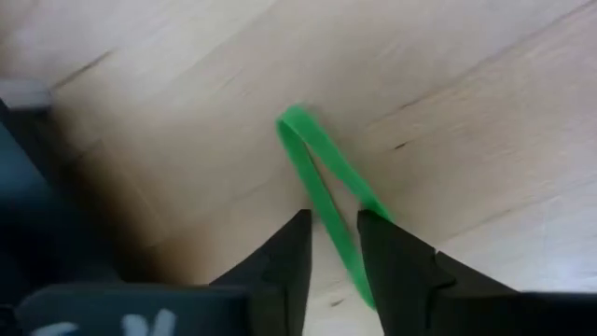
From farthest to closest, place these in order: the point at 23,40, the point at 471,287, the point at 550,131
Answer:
the point at 23,40 > the point at 550,131 > the point at 471,287

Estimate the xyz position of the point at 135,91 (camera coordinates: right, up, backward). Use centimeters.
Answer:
(-5.5, 2.7, -10.0)

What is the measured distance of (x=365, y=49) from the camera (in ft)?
0.274

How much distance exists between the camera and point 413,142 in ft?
0.292

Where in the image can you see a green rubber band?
[324,192]

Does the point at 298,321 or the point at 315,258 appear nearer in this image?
the point at 298,321

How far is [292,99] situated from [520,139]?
0.215 feet

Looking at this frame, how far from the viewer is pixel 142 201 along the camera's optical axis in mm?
114

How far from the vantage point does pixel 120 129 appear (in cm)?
10.6

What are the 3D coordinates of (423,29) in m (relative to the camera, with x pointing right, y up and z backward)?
(0.032, 0.038, -0.080)

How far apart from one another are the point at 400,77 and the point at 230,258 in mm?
86

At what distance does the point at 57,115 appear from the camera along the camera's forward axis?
4.30 inches

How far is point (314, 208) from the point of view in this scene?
101 millimetres

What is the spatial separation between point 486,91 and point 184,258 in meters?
0.117

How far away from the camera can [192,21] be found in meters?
0.090

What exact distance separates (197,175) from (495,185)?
3.75 inches

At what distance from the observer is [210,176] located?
0.344 ft
